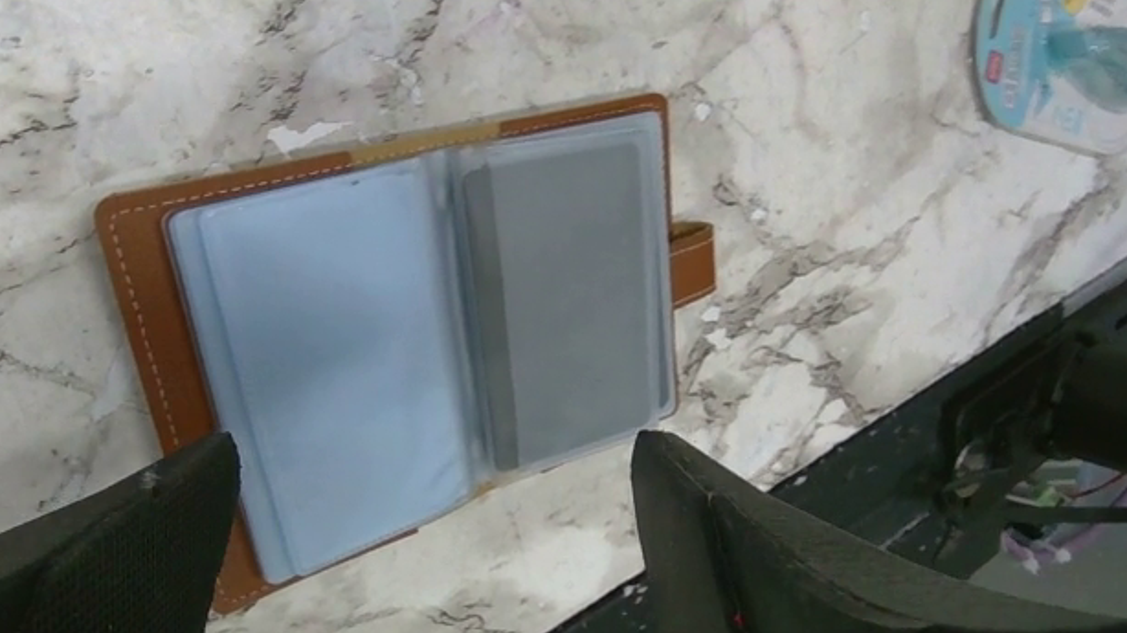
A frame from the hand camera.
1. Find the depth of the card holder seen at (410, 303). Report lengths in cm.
~19.6 cm
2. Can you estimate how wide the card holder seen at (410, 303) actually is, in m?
~0.098 m
